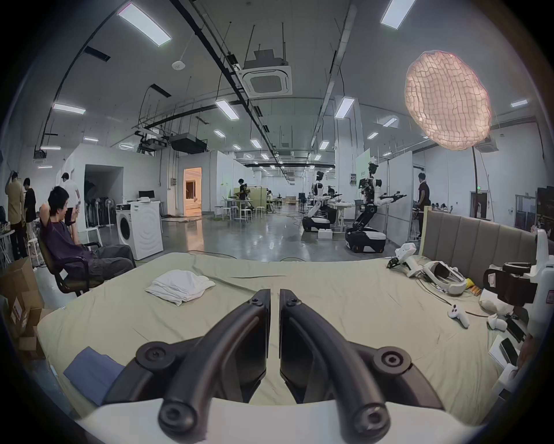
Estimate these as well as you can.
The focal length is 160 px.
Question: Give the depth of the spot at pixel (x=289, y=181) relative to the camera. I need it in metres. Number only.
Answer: 7.16

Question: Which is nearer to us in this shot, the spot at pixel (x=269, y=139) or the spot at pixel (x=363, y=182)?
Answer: spot at pixel (x=363, y=182)

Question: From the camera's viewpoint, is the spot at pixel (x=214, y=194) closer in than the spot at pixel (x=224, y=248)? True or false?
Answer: false

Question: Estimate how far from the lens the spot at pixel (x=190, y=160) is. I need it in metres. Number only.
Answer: 6.40

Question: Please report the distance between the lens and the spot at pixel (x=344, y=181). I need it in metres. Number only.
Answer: 5.49

